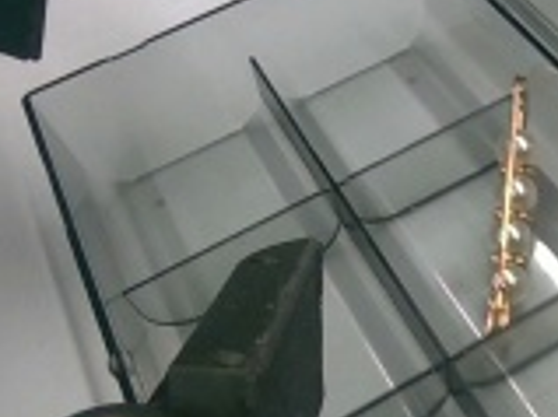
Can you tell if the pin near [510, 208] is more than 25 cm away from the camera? No.
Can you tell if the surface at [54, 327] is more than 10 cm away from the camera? Yes.
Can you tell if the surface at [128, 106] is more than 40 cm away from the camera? No.
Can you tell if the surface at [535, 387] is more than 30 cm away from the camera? No.
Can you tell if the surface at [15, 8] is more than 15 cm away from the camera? Yes.
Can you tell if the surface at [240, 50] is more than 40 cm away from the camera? No.
